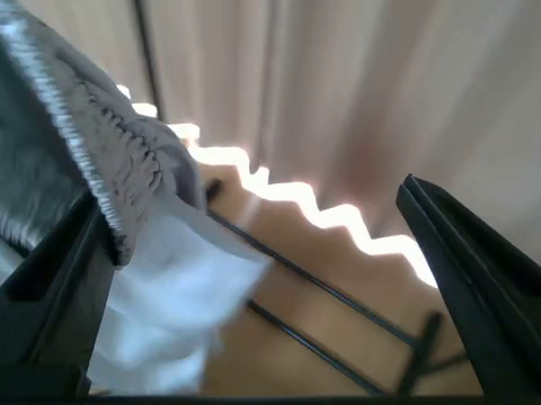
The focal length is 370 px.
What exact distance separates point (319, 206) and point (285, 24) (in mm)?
561

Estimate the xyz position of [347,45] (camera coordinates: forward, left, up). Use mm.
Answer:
(689, -143, 293)

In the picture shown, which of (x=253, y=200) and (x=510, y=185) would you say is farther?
(x=253, y=200)

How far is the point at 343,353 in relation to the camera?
923 mm

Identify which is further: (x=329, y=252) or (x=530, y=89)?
(x=329, y=252)

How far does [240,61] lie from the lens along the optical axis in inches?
32.23

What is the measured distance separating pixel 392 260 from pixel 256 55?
67.3 centimetres

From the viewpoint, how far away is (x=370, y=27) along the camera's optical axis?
2.114 feet

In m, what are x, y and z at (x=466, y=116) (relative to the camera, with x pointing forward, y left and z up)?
(0.685, -0.353, 0.156)

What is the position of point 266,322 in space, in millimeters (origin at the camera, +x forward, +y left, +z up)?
(949, 11, -312)

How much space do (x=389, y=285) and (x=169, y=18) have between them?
2.880ft

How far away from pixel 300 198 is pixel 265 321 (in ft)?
1.26

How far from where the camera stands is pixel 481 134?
0.69 m

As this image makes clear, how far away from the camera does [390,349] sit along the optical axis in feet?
3.09

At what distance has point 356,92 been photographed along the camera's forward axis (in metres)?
0.75

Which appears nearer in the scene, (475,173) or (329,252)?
(475,173)

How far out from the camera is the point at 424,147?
776mm

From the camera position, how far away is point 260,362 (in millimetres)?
898

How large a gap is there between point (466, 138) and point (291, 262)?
0.53 metres

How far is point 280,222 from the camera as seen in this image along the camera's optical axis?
108.7 centimetres

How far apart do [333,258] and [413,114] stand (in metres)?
0.47
